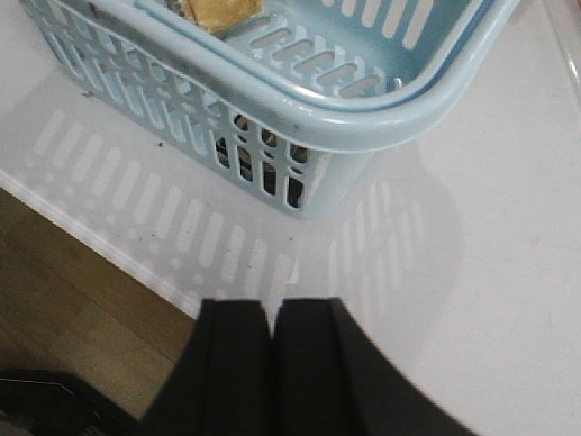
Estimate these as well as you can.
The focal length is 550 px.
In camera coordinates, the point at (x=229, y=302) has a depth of 0.11 m.
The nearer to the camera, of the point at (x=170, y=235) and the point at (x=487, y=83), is the point at (x=170, y=235).
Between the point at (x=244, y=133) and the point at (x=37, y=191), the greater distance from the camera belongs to the point at (x=37, y=191).
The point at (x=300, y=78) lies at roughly 0.45 m from the camera.
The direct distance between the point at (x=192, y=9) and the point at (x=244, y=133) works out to 0.16 m.
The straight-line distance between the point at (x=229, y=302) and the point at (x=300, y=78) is 0.37 m.
